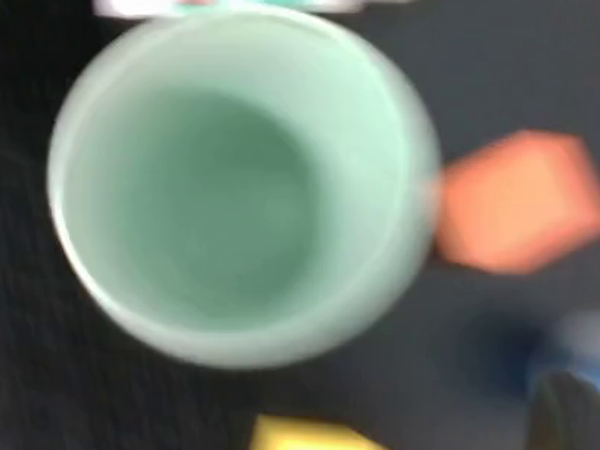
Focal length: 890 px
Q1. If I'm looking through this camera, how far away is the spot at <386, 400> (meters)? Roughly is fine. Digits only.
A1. 0.37

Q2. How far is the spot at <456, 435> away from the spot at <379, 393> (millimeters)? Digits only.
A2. 37

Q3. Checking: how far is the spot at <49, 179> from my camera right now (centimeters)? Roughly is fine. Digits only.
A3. 34

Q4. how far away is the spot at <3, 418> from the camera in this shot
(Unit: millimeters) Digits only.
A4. 347

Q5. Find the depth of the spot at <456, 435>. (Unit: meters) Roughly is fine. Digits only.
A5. 0.38

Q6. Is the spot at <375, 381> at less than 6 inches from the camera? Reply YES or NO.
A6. NO

